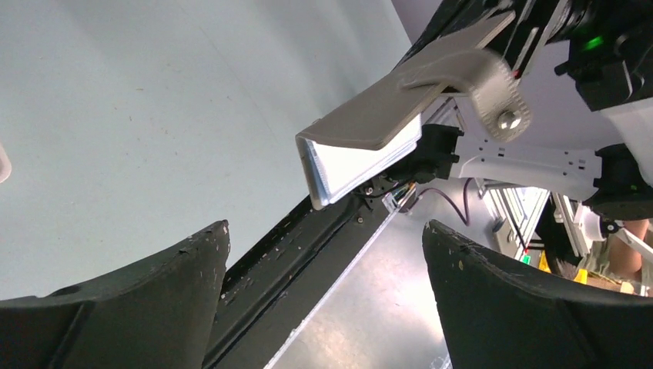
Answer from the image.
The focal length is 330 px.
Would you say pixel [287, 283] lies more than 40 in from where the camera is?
no
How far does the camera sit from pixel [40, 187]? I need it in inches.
12.9 in
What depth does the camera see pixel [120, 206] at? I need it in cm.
36.8 cm
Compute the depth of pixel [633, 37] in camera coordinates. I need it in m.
0.257 m
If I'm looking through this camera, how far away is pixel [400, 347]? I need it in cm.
62.2 cm
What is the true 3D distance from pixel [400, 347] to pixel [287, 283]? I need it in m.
0.288 m
